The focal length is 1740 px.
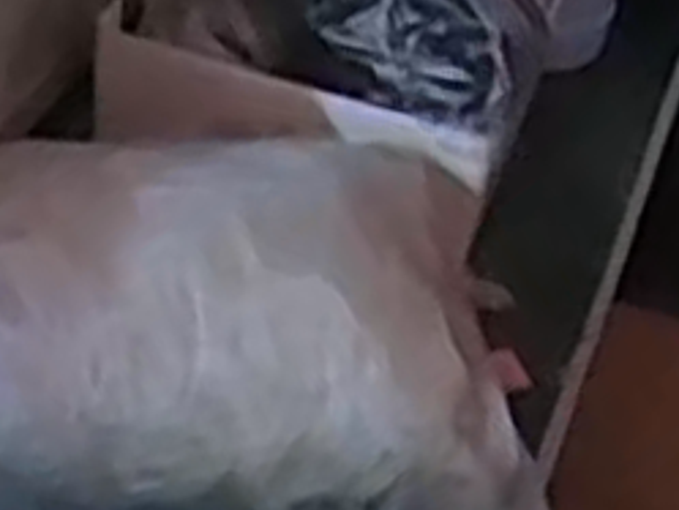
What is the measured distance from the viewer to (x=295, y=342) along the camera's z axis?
0.82 meters

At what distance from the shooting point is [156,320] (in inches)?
31.38

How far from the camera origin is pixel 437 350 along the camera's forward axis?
2.794ft

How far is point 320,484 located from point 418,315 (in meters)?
0.10

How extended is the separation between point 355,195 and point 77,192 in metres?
0.15

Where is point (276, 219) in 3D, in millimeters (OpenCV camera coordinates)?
(-31, -17, 845)

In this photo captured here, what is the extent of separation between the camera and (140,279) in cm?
79.3

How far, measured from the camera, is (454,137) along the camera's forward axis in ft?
3.19

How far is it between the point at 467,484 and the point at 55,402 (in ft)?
0.69

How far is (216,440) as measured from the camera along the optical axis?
0.81 metres

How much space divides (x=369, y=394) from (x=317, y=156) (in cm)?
13.6

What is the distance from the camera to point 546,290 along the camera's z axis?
41.13 inches

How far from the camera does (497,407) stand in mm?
860

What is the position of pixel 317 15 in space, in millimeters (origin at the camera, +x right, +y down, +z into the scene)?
(-13, -133, 975)

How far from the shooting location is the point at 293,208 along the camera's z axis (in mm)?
855

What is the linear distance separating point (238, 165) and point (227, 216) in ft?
0.15

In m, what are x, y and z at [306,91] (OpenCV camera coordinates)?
(-0.019, -0.093, 0.996)

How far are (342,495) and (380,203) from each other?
0.15m
